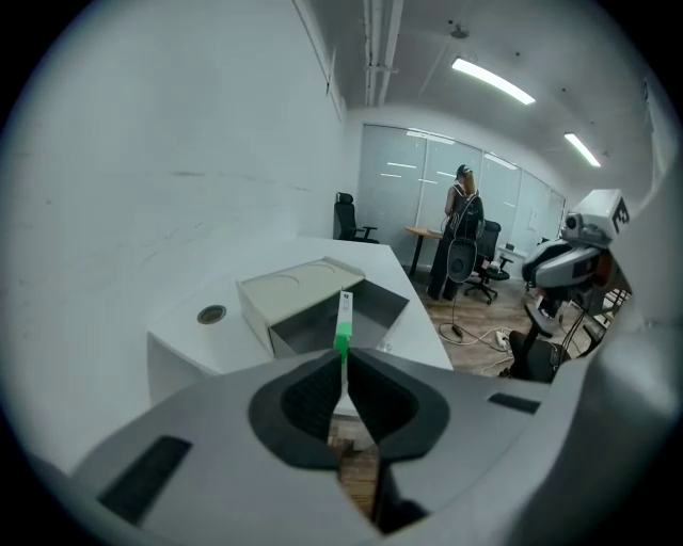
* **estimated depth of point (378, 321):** 302 millimeters
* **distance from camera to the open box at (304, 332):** 249 millimeters
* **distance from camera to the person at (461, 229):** 1330 millimeters
